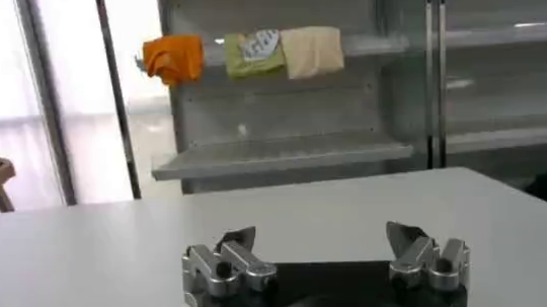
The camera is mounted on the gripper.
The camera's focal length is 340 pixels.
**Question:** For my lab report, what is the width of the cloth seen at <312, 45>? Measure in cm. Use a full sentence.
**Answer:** Side to side, the width of the cloth seen at <312, 45> is about 18.6 cm.

